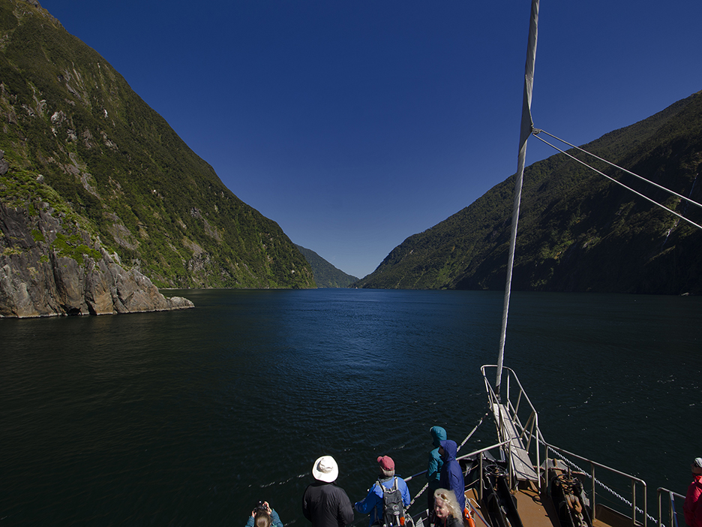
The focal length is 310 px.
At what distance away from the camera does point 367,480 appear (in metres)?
13.0

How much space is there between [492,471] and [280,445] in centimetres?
1058

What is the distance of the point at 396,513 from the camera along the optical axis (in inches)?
251

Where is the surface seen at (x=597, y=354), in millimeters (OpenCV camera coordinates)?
(26845, 9987, 32714)

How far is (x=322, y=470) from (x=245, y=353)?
3145cm

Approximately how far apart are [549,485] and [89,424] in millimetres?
22284

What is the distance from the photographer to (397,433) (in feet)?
56.0

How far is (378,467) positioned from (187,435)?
33.8 ft

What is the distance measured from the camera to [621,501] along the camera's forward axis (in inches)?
456

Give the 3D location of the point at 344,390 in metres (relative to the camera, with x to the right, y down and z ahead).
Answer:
(-0.44, 9.80, 23.66)

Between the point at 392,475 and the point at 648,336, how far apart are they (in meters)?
52.9

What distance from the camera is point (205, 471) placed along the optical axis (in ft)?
44.9

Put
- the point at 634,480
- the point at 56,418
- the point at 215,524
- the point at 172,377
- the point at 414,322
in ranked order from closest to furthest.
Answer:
the point at 634,480 < the point at 215,524 < the point at 56,418 < the point at 172,377 < the point at 414,322

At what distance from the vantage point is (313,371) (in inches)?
1134

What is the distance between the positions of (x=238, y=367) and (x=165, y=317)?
43310 mm

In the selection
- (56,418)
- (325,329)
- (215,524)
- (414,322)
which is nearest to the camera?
(215,524)

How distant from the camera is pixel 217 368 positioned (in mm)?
29095

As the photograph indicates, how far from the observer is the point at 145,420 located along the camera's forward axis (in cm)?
1828

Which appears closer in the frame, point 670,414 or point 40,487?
point 40,487

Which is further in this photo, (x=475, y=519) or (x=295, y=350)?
(x=295, y=350)

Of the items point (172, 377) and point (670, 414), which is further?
point (172, 377)

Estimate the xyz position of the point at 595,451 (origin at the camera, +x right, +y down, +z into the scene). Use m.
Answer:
(12.24, 9.40, 14.99)

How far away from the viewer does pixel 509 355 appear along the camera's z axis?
33.5 m
